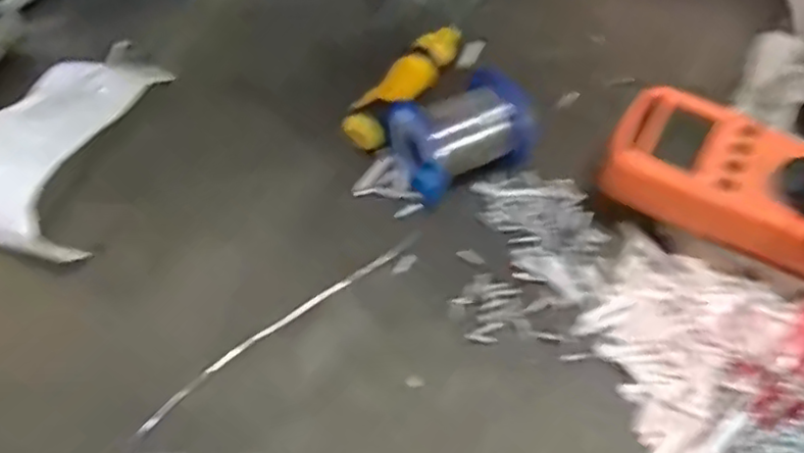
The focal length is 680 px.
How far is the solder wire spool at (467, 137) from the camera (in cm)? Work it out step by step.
Opposite edges: (395, 161), (530, 104)
Actual size parallel to the image plane ≈ 9.1 cm
Apparent size = √((530 - 395)² + (161 - 104)²) = 147 px
Depth = focal length · actual size / apparent size = 680 · 9.1 / 147 = 42.1 cm
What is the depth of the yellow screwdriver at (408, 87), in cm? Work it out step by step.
Opposite edges: (450, 26), (352, 143)
Actual size parallel to the image plane ≈ 10.3 cm
Apparent size = √((450 - 352)² + (143 - 26)²) = 153 px
Depth = focal length · actual size / apparent size = 680 · 10.3 / 153 = 45.8 cm
